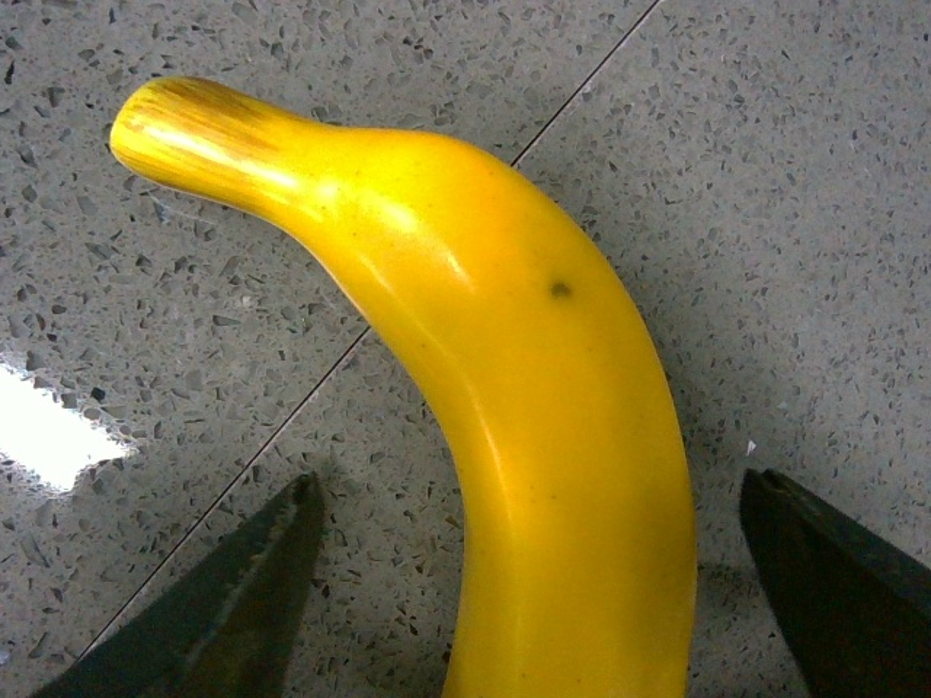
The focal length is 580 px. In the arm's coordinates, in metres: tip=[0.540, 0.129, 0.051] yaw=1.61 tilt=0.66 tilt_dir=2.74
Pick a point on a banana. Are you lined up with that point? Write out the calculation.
Banana: at (515, 327)
Going straight down, the gripper lands at: (511, 485)
Gap right in the picture ≈ -0.006 m
Gap up in the picture ≈ 0.025 m
Picture right, in the arm's axes = (cos(yaw), sin(yaw)) = (cos(1.61), sin(1.61)) = (-0.039, 0.999)
Picture up, in the arm's axes = (-sin(yaw), cos(yaw)) = (-0.999, -0.039)
Move = gap right × picture right + gap up × picture up = -0.006 × (-0.039, 0.999) + 0.025 × (-0.999, -0.039) = (-0.025, -0.007) m
Goal = tip + move = (0.540, 0.129) + (-0.025, -0.007) = (0.515, 0.122) m
Distance to move = √((-0.025)² + (-0.007)²) = 0.026 m
Lined up (within 0.02 m)? 0.026 ≥ 0.02, so no
